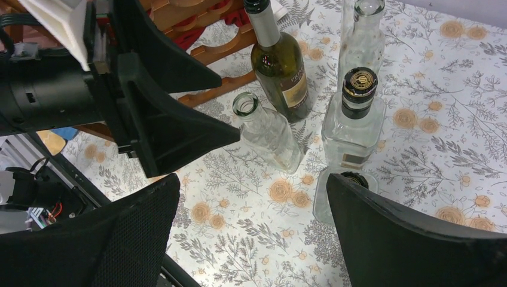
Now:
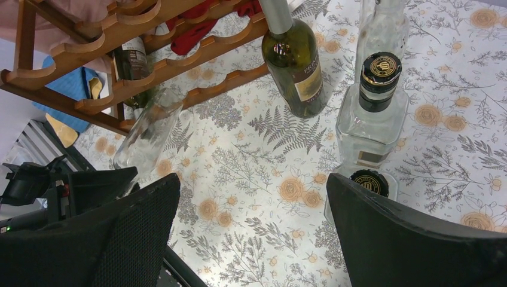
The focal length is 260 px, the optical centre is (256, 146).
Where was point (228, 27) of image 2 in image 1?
[216, 35]
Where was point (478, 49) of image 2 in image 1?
[447, 58]
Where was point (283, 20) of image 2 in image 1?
[271, 34]
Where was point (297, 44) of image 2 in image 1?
[284, 55]
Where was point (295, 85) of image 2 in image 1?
[283, 92]
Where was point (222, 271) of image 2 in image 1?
[216, 272]
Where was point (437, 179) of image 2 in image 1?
[414, 177]
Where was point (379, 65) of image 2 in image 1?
[358, 79]
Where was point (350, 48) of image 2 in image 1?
[333, 56]
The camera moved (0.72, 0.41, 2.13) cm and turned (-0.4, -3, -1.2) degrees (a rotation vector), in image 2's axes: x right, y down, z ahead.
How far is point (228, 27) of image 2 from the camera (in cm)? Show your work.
In image 1: (216, 35)
Lens distortion: small
Corrected for the turn = (216, 35) rotated by (0.4, 3, 1.2) degrees = (232, 33)
Shift in y = 33 - 27 = 6 px, too small to triangulate
Estimated depth ≈ 62.7 cm
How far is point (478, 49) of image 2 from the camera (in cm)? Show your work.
In image 1: (447, 58)
Lens distortion: small
Corrected for the turn = (447, 58) rotated by (0.4, 3, 1.2) degrees = (471, 57)
Shift in y = 57 - 49 = 8 px, too small to triangulate
Estimated depth ≈ 43.7 cm
